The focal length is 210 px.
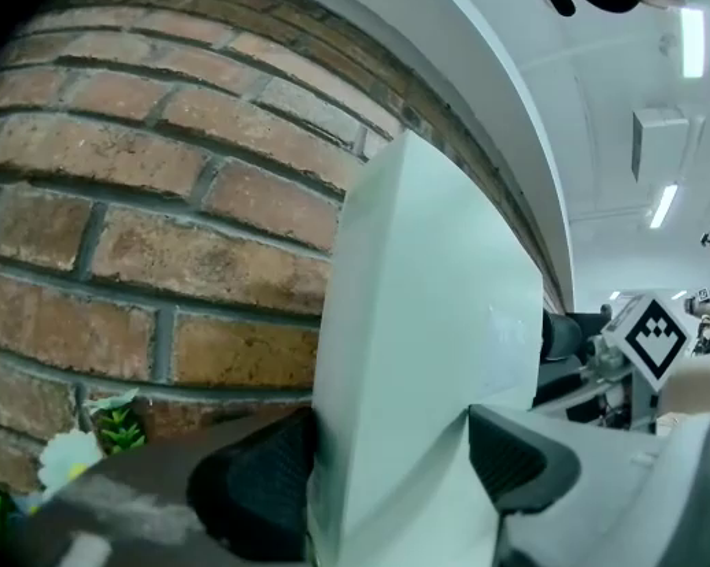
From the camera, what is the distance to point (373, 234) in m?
0.069

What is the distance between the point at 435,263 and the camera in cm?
7.3

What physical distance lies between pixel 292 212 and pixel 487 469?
0.645 ft

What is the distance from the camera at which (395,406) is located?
0.058m

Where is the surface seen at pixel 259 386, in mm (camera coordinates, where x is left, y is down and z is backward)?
(71, 73, -134)

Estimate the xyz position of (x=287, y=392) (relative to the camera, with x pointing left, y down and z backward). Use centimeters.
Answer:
(5.4, 8.2, -14.4)

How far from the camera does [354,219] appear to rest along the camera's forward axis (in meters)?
0.085

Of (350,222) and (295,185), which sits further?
(295,185)

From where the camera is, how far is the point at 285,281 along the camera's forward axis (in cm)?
15.5

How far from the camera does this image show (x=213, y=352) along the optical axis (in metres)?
0.122

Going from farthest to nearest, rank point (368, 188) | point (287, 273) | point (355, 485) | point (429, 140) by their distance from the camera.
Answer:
point (429, 140), point (287, 273), point (368, 188), point (355, 485)

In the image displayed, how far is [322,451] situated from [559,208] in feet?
2.637

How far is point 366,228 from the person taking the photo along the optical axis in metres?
0.074

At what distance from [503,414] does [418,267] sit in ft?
0.219

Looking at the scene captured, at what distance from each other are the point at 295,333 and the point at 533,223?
89.9 cm

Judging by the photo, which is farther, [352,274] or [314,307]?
[314,307]

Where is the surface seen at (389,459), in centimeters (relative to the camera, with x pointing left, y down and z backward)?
(-1.0, 6.0, -5.5)

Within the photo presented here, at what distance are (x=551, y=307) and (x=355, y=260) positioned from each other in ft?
4.981

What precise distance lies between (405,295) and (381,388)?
0.098 ft

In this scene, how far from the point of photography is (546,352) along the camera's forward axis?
0.336 meters

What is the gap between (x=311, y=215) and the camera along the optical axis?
0.565 ft

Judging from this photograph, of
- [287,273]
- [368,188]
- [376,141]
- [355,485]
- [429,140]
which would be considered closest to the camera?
[355,485]
